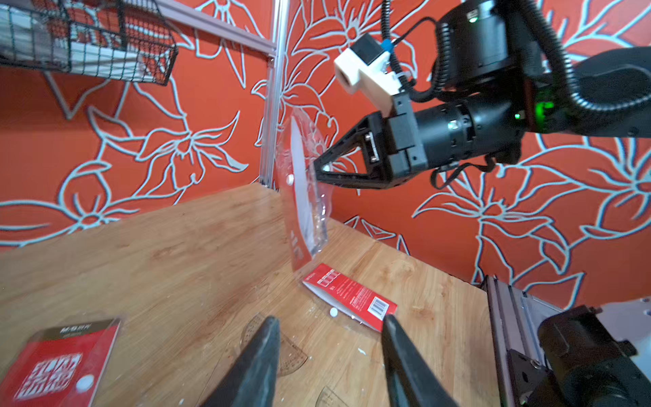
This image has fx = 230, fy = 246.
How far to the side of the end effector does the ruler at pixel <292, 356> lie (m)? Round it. 0.05 m to the left
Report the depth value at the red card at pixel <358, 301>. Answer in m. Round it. 0.39 m
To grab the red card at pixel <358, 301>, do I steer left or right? right
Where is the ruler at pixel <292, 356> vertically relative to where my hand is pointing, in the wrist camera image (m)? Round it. 0.22 m down
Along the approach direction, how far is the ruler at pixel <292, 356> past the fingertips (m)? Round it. 0.12 m
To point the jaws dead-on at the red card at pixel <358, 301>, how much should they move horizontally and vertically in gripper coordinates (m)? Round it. 0.05 m to the right; 0.23 m down
